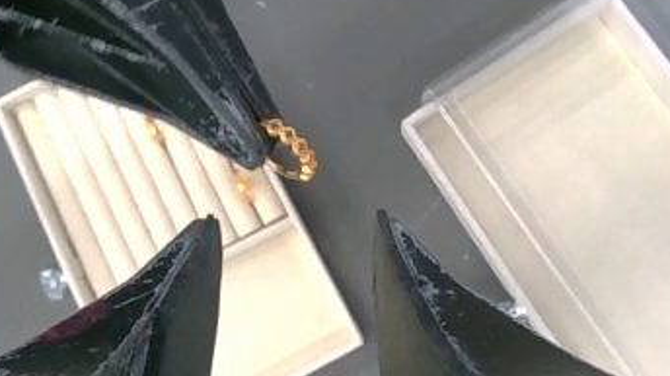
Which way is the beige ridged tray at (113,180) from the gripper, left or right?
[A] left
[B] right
A
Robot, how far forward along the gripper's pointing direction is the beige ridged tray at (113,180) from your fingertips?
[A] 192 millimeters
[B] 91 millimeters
A
